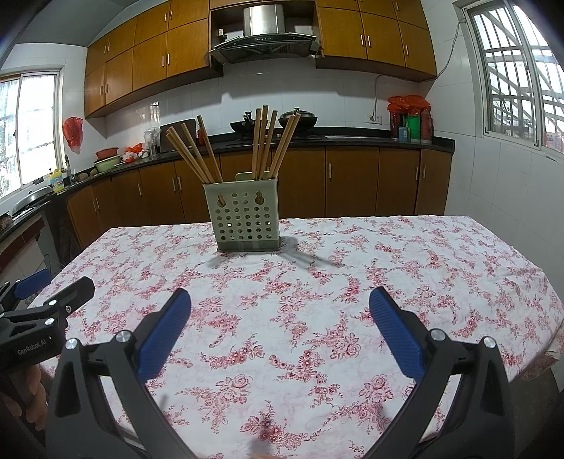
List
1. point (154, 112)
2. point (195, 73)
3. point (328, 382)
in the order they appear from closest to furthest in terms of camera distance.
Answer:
1. point (328, 382)
2. point (195, 73)
3. point (154, 112)

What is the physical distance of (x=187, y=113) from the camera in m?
1.821

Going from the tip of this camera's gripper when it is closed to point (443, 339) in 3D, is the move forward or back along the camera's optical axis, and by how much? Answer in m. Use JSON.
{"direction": "back", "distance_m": 0.071}

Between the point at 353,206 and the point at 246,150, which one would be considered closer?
the point at 246,150

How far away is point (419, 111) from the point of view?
1496mm

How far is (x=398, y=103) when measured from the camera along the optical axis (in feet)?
5.165

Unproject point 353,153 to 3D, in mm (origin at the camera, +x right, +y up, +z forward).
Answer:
(529, 557, 1437)

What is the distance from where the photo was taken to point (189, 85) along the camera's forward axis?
169.3 centimetres

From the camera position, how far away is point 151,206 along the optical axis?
1.644 metres

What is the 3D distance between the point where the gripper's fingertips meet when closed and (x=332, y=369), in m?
0.143

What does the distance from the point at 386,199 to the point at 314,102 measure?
1.112m

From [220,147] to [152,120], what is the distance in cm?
114.1

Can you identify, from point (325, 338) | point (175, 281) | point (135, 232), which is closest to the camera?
point (325, 338)

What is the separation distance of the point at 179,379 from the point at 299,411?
0.134 metres

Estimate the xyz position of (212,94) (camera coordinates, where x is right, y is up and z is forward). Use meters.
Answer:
(-0.672, 1.326, 1.745)

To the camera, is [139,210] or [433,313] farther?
[139,210]

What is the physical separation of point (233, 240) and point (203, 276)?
0.098m

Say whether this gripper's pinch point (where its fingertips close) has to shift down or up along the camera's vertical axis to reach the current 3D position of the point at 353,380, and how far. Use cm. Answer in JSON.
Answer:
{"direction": "down", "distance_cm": 12.1}

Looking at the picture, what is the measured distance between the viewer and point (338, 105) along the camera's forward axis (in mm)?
1770

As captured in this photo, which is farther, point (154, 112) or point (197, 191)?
point (154, 112)

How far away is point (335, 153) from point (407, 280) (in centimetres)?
131.5

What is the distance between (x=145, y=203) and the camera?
1.630 metres

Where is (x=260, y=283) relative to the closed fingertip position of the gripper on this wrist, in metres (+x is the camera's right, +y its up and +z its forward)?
(-0.033, -0.048, 0.209)

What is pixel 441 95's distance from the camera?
4.181ft

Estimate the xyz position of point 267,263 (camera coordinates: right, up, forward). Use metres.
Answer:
(-0.025, -0.060, 0.388)

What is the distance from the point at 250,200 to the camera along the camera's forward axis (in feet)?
1.245

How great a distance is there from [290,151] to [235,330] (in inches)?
54.68
